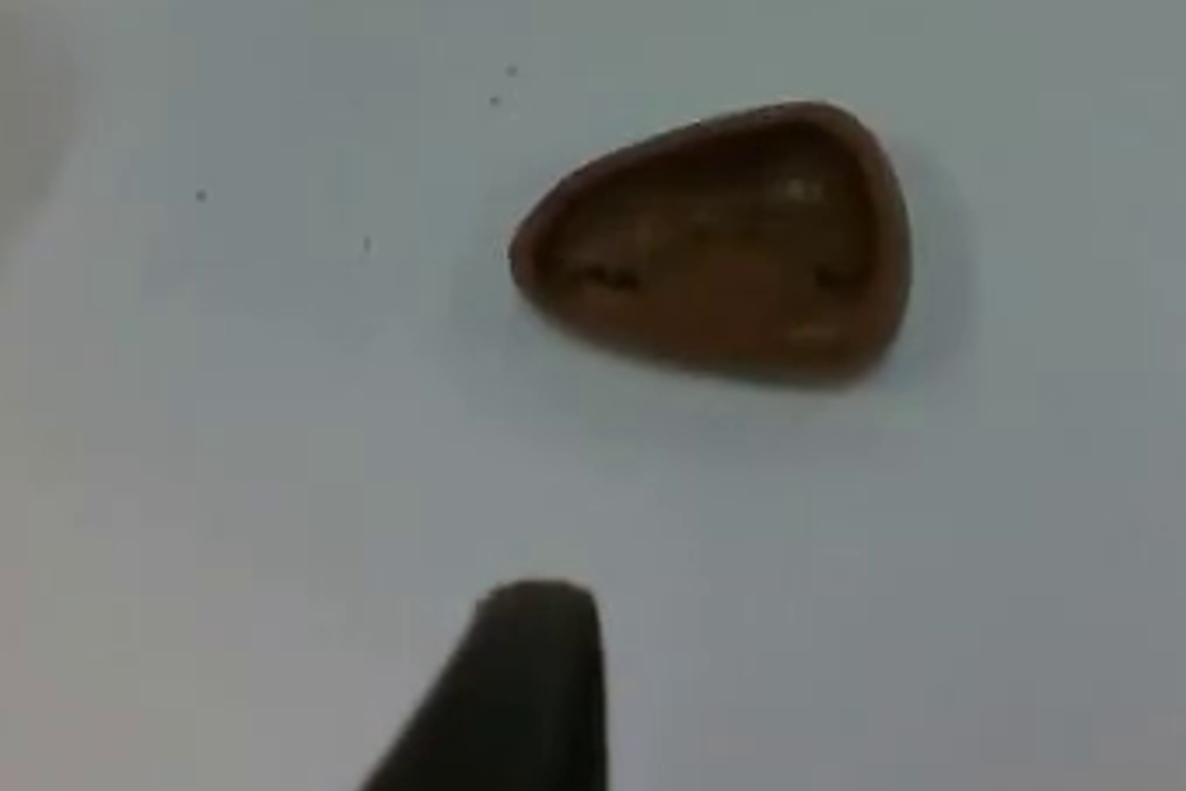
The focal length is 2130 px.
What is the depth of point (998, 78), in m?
0.567
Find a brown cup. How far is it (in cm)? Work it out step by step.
Location: (722, 246)
Opposite edges: (512, 243), (907, 243)
Span in pixels = 907 − 512 = 395 px
True span ≈ 9.4 cm
Depth = focal length × true span / span in pixels = 2130 × 9.4 / 395 = 50.7 cm
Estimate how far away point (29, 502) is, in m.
0.486
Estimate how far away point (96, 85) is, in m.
0.574
